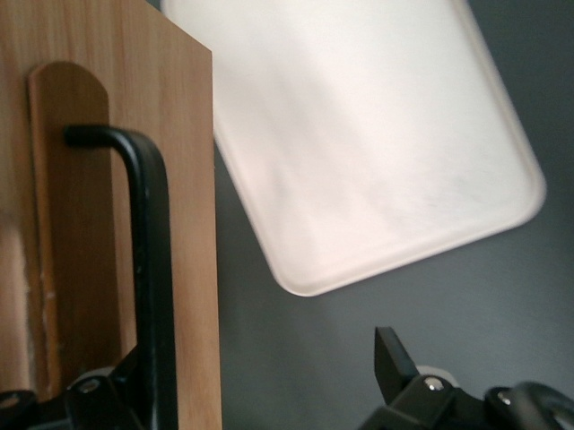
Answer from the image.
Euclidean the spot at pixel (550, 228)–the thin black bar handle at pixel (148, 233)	34.5 centimeters
